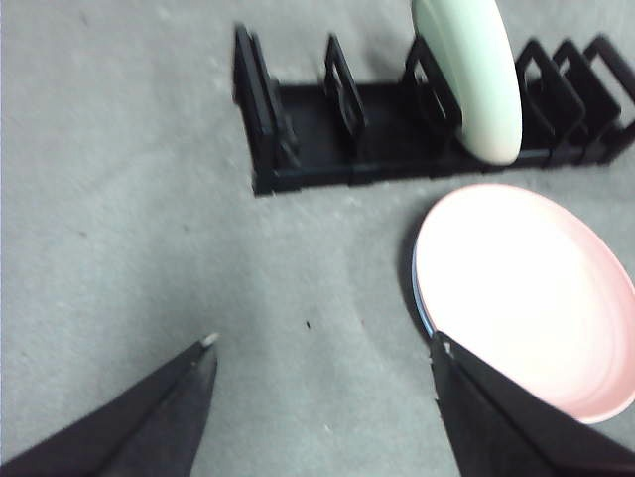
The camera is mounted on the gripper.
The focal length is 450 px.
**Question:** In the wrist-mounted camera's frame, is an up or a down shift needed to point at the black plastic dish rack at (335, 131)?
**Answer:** up

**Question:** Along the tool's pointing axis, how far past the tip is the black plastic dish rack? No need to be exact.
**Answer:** 34 cm

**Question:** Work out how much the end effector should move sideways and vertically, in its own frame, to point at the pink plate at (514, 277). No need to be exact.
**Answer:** 17 cm right, then 10 cm down

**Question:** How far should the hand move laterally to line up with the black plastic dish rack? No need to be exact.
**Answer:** 1 cm right

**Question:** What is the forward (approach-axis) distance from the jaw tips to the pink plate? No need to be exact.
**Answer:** 26 cm

